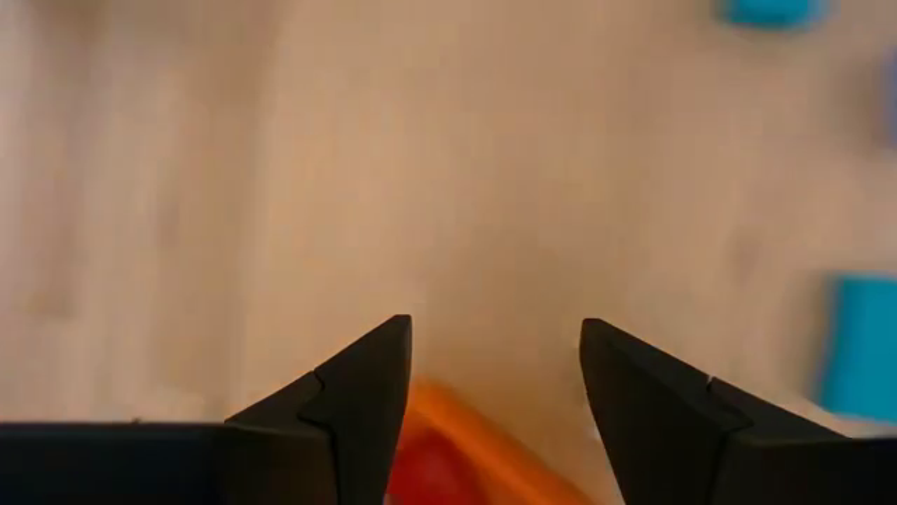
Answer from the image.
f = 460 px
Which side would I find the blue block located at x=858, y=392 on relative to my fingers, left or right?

Looks like right.

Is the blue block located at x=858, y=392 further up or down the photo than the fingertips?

The blue block located at x=858, y=392 is further down in the photo.

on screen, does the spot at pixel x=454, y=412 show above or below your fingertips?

In the photo, the spot at pixel x=454, y=412 is below the fingertips.

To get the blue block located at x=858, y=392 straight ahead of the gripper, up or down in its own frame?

You'd move down.

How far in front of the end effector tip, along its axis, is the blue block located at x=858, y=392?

Approx. 7.4cm.

